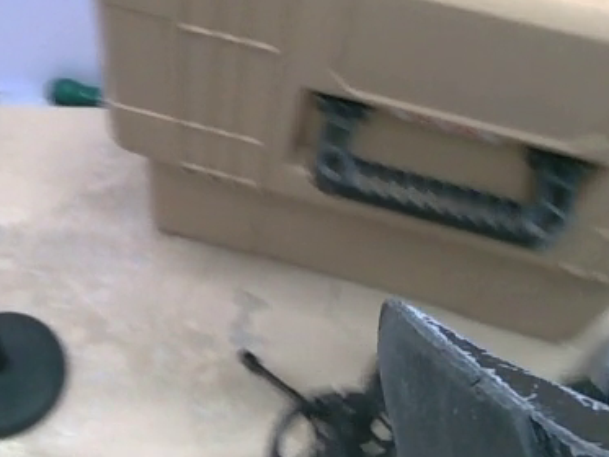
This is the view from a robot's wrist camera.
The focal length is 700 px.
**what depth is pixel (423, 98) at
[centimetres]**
37.7 centimetres

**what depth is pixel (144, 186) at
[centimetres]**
70.4 centimetres

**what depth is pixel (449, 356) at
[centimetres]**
11.2 centimetres

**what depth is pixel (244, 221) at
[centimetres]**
62.8 centimetres

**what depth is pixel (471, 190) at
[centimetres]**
38.3 centimetres

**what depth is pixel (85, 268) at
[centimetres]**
63.9 centimetres

